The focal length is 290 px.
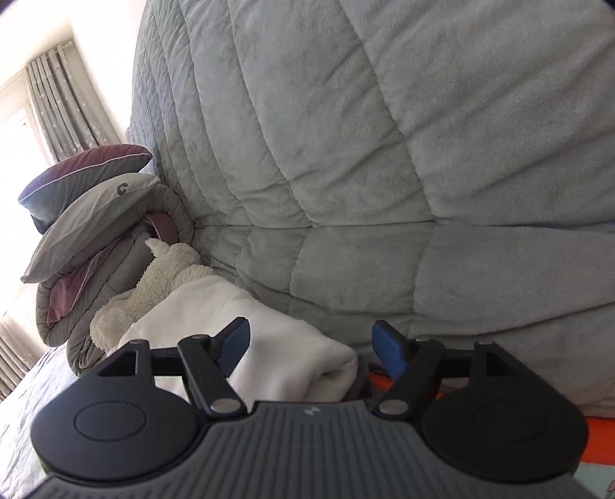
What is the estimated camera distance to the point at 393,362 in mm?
97

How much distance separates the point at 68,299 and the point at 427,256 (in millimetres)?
724

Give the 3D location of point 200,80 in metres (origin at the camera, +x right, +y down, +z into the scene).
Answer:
(-0.152, -0.241, 0.320)

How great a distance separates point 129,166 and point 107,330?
1.479 feet

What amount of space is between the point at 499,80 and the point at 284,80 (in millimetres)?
159

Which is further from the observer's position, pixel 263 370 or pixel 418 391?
pixel 263 370

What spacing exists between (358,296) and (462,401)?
155 mm

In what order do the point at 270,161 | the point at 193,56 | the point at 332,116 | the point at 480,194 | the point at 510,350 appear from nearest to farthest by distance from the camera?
the point at 510,350
the point at 480,194
the point at 332,116
the point at 270,161
the point at 193,56

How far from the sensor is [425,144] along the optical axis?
0.144m

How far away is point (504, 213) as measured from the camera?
0.413 feet

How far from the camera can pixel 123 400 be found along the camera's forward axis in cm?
5.1

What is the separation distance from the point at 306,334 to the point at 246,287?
221 mm

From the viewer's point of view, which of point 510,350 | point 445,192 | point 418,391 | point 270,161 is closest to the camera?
point 418,391

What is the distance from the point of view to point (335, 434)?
4.9 centimetres

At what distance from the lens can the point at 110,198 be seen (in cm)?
51.3

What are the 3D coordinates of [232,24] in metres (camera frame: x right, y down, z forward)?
(-0.079, -0.235, 0.214)

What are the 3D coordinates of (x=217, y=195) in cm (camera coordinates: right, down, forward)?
(-15.2, -9.7, 44.5)

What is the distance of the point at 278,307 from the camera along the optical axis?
0.300 meters

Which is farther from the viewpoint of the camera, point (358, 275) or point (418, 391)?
point (358, 275)

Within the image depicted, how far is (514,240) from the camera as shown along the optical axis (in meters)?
0.122

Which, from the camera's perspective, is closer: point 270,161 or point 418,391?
point 418,391

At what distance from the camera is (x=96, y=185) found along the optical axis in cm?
57.4

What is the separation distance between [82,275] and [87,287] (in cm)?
3.5
